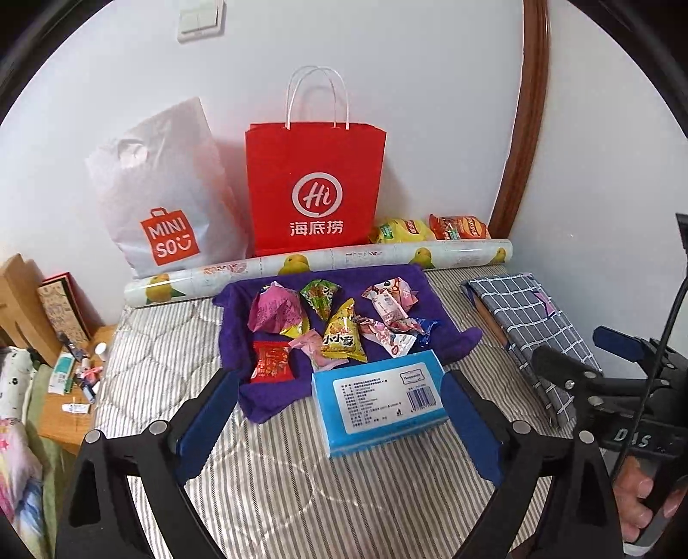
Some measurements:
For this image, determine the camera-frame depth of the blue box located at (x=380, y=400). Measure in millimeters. About 266 millimeters.
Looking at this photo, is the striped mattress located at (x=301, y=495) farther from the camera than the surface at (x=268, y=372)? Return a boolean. False
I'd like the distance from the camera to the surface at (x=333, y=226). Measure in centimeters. About 47.1 centimeters.
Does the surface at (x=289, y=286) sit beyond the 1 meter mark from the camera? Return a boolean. False
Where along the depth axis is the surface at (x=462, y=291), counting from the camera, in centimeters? About 50.8 centimeters.
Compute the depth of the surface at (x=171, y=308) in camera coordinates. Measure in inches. About 16.2 inches.
